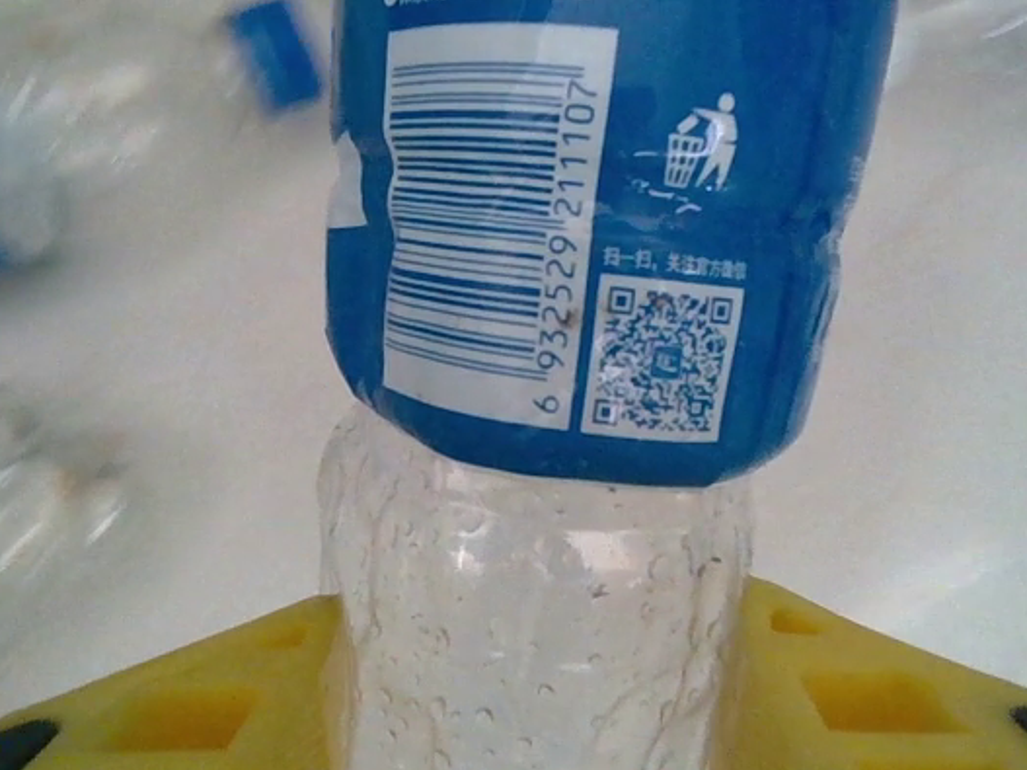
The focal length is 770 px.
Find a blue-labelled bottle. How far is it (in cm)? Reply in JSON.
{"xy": [608, 86], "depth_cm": 6.0}
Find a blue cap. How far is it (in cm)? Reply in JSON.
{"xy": [267, 30], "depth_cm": 20.1}
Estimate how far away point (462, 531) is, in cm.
7.4
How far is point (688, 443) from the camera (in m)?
0.068
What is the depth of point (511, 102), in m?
0.062
